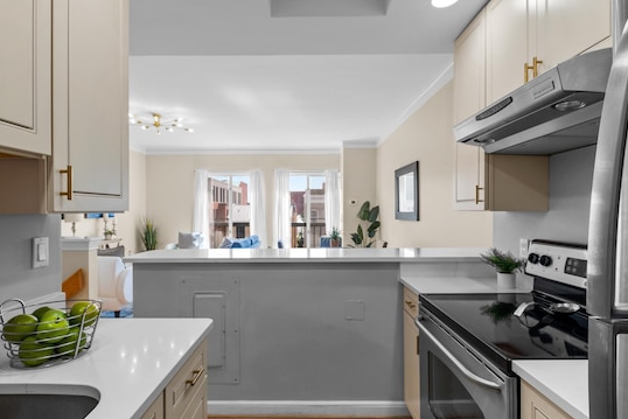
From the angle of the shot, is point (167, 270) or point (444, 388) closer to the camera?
point (444, 388)

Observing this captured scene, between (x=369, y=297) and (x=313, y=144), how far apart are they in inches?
215

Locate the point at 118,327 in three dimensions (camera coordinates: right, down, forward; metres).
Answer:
(-0.69, 0.42, 1.36)

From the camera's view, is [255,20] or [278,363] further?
[278,363]

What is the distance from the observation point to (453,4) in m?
1.97

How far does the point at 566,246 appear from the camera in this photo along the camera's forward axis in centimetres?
177

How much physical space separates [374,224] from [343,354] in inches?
184

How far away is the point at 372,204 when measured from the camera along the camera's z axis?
24.4 ft

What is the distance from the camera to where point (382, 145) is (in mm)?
6882

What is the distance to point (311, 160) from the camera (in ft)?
27.1

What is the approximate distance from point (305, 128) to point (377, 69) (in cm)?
265

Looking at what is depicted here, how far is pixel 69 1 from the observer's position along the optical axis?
3.58 ft

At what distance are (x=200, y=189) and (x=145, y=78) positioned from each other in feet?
14.1

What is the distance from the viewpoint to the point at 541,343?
4.09ft

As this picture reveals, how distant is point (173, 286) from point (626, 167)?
2316mm

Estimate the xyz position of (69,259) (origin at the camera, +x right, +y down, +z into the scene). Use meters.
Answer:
(-2.22, 0.45, 3.47)

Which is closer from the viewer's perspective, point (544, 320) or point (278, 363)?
point (544, 320)

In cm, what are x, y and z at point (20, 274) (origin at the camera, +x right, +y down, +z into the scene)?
(-98, 22, 127)

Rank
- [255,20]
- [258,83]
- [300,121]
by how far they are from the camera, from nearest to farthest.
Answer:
[255,20] < [258,83] < [300,121]

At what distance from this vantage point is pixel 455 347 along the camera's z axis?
1.45 metres

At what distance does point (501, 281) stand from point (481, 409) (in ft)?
3.31

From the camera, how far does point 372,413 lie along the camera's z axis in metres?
2.44

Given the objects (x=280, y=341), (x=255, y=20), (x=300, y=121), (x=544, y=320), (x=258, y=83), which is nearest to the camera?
(x=544, y=320)
